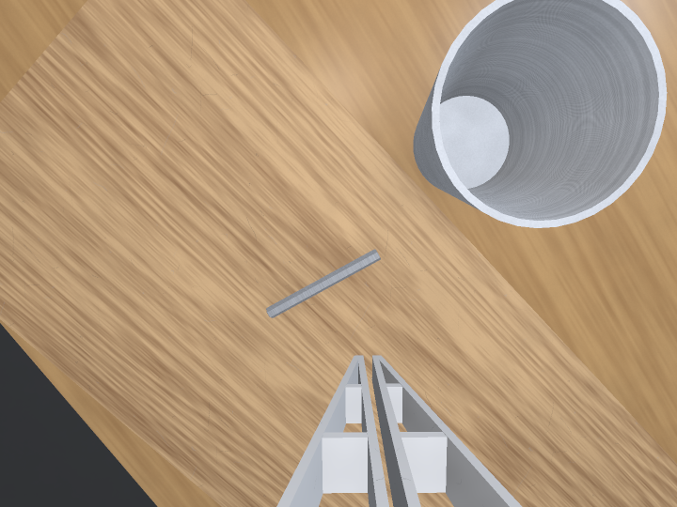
From the camera, how far is the surface at <450, 111>?
1) 20.1 inches
2) 43.1 inches
3) 9.4 inches
=> 3)
Roughly how far is the surface at <544, 132> from the cup at <543, 110> in the actual scene?
=> 0.5 inches.
Distance of the surface at <419, 16> from the lens?
1) 5.6 inches
2) 3.4 inches
3) 9.2 inches
4) 2.0 inches
=> 3)
Looking at this photo, what's the depth of the cup at <543, 110>?
1) 14.4 inches
2) 8.1 inches
3) 25.6 inches
=> 2)
Report the point-to-point distance between the surface at <167, 206> and the surface at <450, 111>.
1) 7.5 inches
2) 10.6 inches
=> 1)
How far does the camera sit from the surface at <558, 177>?
1) 4.4 inches
2) 7.4 inches
=> 2)
The surface at <369, 367> or the surface at <544, 132>: which one is farther away from the camera?
1) the surface at <544, 132>
2) the surface at <369, 367>
=> 2)
